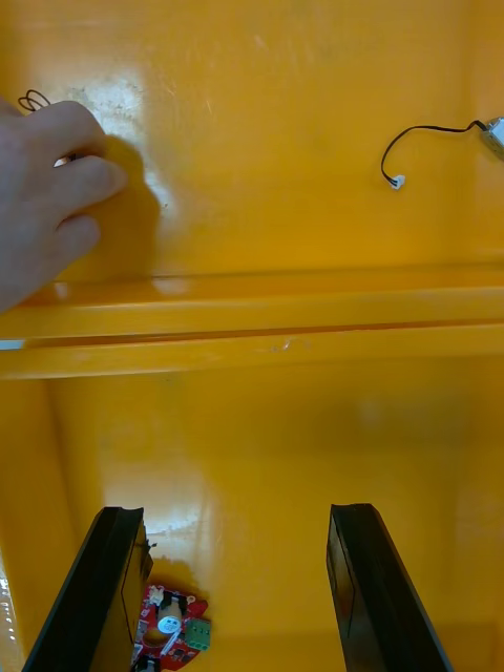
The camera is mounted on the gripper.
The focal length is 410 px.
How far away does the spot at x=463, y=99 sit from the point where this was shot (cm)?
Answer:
22 cm
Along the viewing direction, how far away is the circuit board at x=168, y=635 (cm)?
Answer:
29 cm
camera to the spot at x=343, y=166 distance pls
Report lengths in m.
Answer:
0.23 m
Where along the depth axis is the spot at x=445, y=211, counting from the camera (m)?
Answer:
0.24 m
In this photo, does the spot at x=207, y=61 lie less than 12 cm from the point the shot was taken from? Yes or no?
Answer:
no
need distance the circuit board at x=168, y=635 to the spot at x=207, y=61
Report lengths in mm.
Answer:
372 mm
